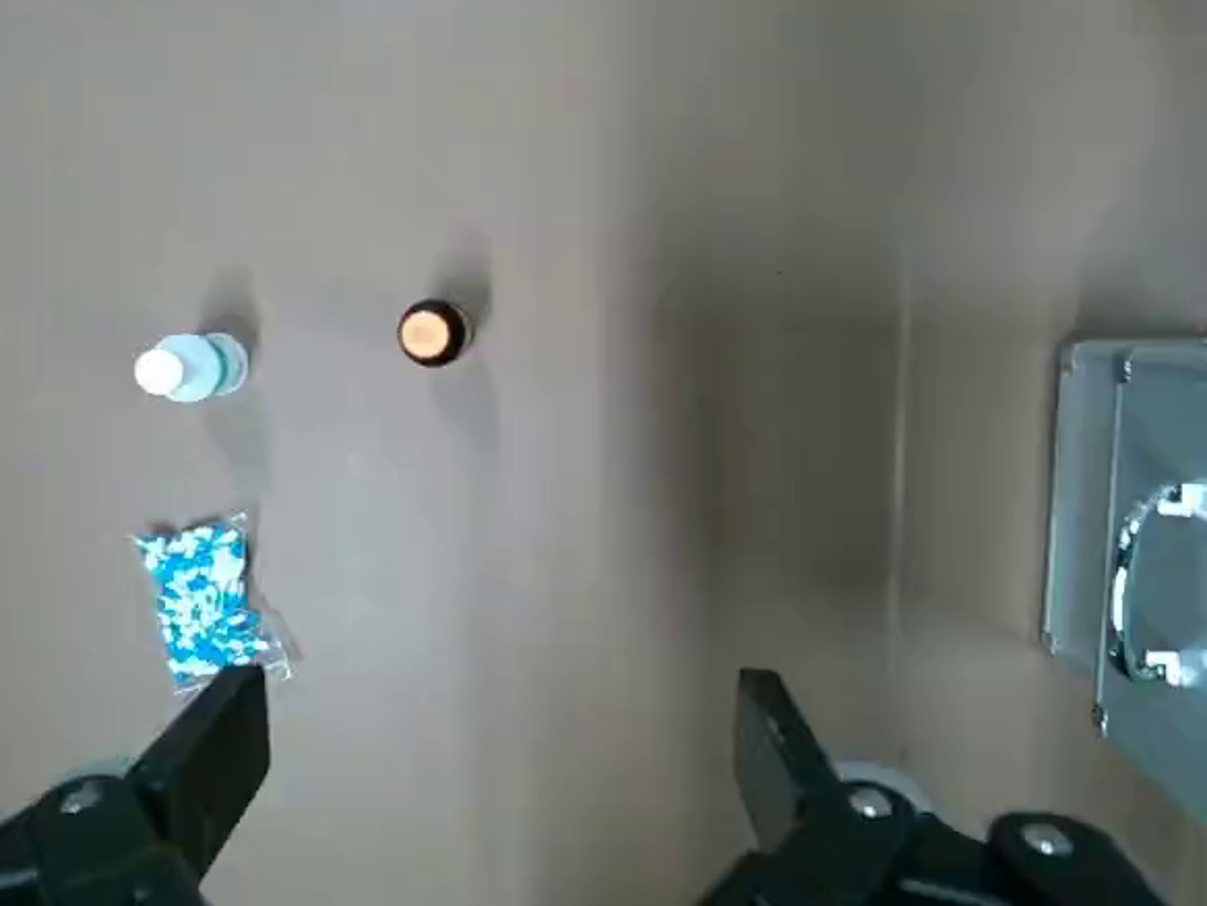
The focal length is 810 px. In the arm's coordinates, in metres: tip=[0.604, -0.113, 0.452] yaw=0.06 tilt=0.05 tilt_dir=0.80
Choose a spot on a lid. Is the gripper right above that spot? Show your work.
Lid: at (158, 369)
Going straight down, the gripper lands at: (527, 430)
Error right in the picture ≈ -0.231 m
Error up in the picture ≈ 0.052 m
Picture right, in the arm's axes = (cos(yaw), sin(yaw)) = (cos(0.06), sin(0.06)) = (0.998, 0.060)
Picture up, in the arm's axes = (-sin(yaw), cos(yaw)) = (-0.060, 0.998)
Move = error right × picture right + error up × picture up = -0.231 × (0.998, 0.060) + 0.052 × (-0.060, 0.998) = (-0.234, 0.038) m
Goal = tip + move = (0.604, -0.113) + (-0.234, 0.038) = (0.370, -0.075) m
Length of the move = √((-0.234)² + 0.038²) = 0.237 m
Lined up (within 0.02 m)? 0.237 ≥ 0.02, so no
